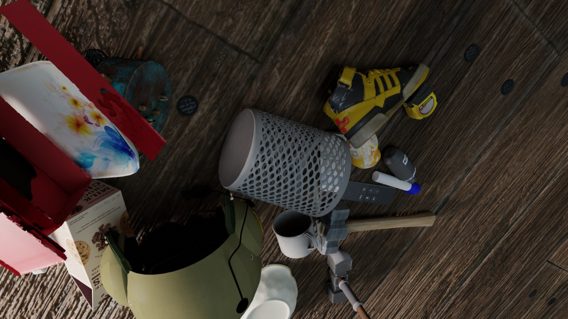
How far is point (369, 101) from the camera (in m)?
0.71
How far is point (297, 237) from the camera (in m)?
0.80
